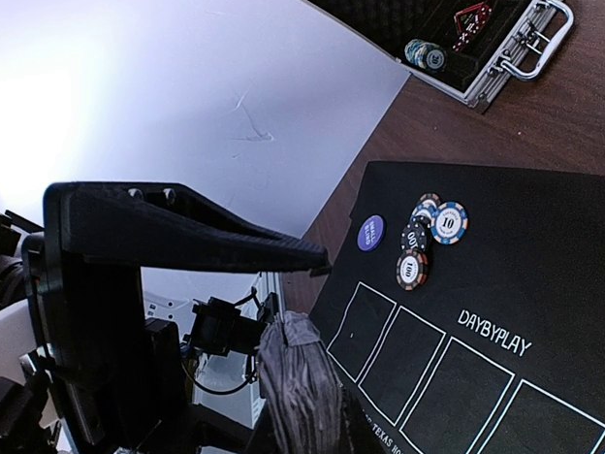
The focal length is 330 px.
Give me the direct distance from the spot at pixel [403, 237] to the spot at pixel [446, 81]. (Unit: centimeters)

20.4

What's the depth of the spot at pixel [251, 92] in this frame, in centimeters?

52.8

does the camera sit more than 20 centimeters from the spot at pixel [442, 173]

yep

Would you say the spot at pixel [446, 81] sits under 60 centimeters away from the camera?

yep

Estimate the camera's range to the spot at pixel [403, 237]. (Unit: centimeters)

32.9

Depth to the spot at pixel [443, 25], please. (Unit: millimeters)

391

